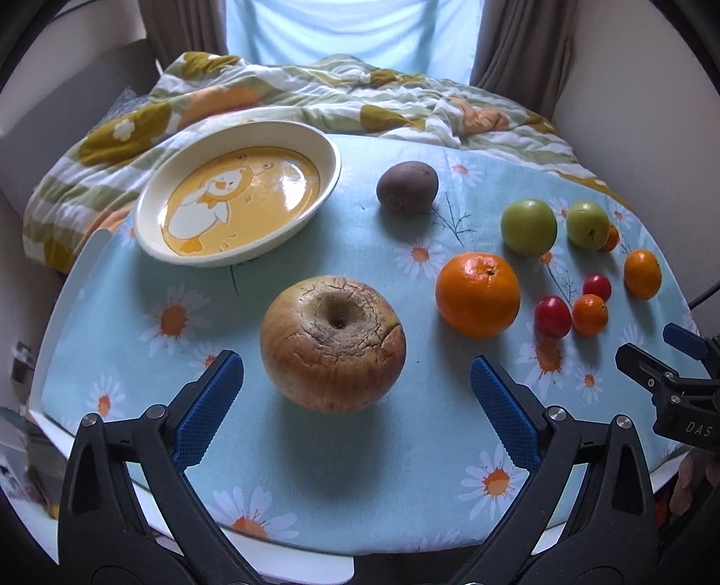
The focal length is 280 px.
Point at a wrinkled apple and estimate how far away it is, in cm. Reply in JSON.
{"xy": [332, 344], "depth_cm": 11.1}
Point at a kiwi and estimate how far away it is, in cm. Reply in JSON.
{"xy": [407, 187], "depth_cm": 21.1}
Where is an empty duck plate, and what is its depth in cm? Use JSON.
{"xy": [331, 168], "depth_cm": 22.2}
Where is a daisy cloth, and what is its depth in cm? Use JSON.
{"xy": [315, 450], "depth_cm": 13.4}
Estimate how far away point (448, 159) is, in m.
0.291
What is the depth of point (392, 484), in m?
0.124
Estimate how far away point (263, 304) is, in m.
0.184
